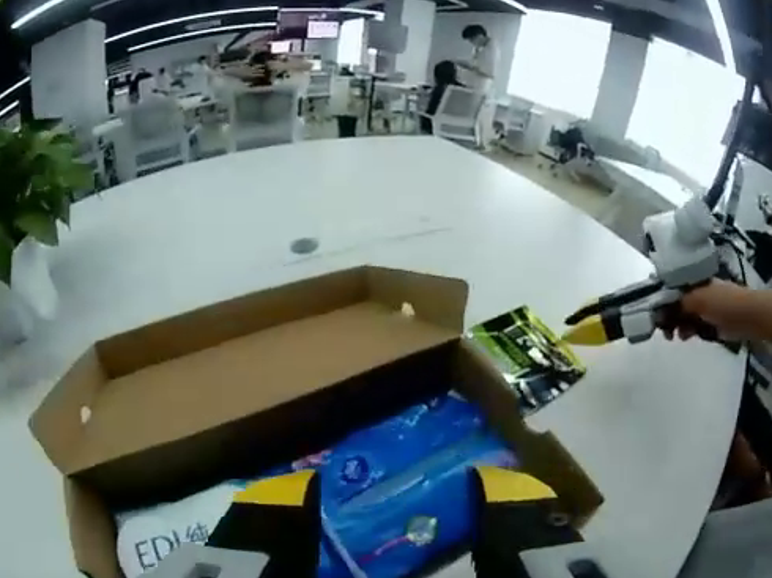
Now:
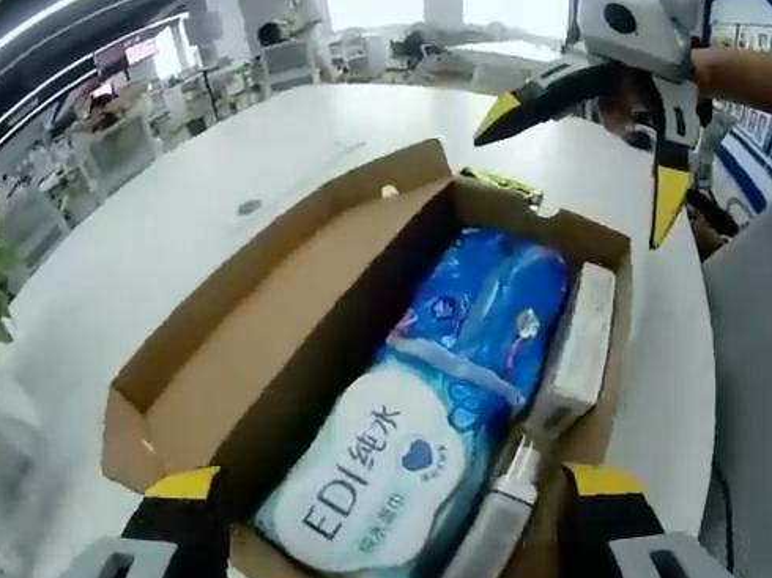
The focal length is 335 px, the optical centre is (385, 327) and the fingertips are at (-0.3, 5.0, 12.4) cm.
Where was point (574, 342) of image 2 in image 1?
out of view
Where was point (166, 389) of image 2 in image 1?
[132, 374]
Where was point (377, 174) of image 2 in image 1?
[403, 287]
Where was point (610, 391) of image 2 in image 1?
out of view
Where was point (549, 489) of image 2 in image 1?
out of view
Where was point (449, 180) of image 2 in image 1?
[456, 336]
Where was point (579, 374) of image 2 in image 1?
out of view
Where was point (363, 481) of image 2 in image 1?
[182, 553]
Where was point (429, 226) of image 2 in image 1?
[416, 370]
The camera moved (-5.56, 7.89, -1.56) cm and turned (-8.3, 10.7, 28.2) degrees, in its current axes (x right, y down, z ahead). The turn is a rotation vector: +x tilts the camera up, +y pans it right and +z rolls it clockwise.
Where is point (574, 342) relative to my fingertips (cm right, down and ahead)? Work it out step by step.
Same point in image 1: out of view, so can't triangulate
Depth by eye ≈ 17.8 cm
Right of the camera ≈ 11.3 cm
Down from the camera ≈ 0.9 cm
From the fingertips = (right, down, depth) - fingertips = (11.3, 0.9, 17.8) - (-0.3, 5.0, 12.4) = (11.6, -4.1, 5.4) cm
Between the fingers? no
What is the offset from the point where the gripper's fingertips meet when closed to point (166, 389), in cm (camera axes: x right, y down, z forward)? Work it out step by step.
Same point in image 1: (132, 374)
Lens distortion: too large to triangulate
Depth by eye ≈ 23.4 cm
Right of the camera ≈ -18.5 cm
Down from the camera ≈ 5.3 cm
From the fingertips = (right, down, depth) - fingertips = (-18.5, 5.3, 23.4) - (-0.3, 5.0, 12.4) = (-18.2, 0.3, 11.0) cm
Between the fingers? no
